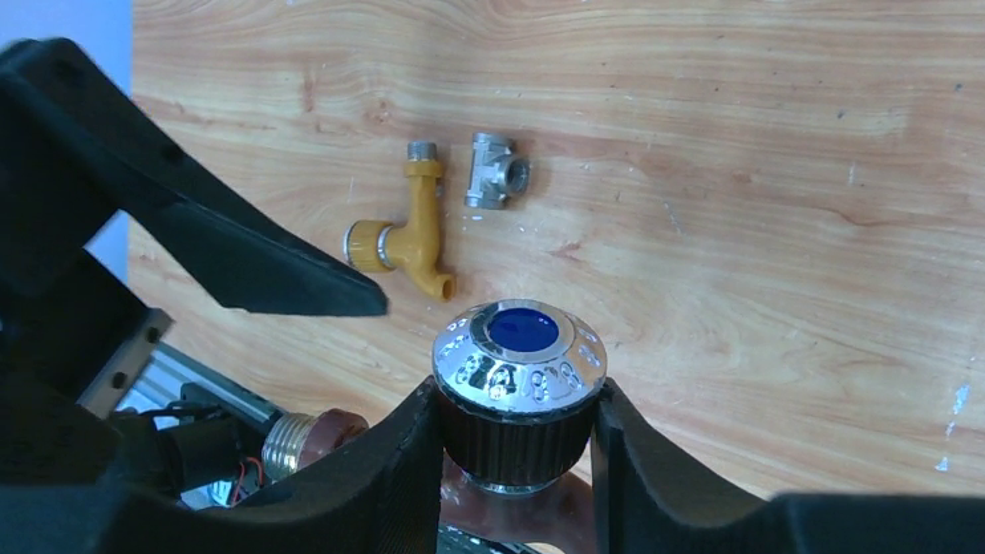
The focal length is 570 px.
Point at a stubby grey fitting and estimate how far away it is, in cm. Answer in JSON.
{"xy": [494, 172], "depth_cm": 35.1}
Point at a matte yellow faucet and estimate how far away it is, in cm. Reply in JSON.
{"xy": [413, 233], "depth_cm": 39.4}
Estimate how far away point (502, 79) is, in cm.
37.2
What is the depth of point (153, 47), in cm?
60.4
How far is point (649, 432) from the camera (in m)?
0.104
